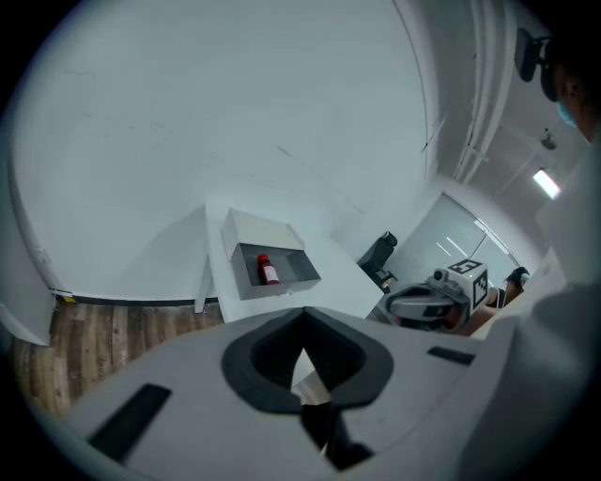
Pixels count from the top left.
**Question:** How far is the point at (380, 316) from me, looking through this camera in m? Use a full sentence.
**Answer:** The distance from the camera to the point at (380, 316) is 2.12 m.

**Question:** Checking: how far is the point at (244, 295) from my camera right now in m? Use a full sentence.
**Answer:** The depth of the point at (244, 295) is 0.26 m.

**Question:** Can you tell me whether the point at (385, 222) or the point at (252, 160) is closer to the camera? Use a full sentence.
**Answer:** The point at (385, 222) and the point at (252, 160) differ in depth, and the closer of them is the point at (252, 160).

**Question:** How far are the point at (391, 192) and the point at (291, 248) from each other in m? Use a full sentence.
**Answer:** The real-world distance between the point at (391, 192) and the point at (291, 248) is approximately 1.33 m.

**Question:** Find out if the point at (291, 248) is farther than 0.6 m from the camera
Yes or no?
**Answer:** No.

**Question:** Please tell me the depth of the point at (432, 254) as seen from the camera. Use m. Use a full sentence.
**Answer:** Looking through the camera, the point at (432, 254) is about 1.95 m away.

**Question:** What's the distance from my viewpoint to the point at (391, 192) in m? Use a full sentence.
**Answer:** Looking through the camera, the point at (391, 192) is about 1.25 m away.

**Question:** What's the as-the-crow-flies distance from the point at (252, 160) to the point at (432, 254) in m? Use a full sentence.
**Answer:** The distance separating the point at (252, 160) and the point at (432, 254) is roughly 2.92 m.

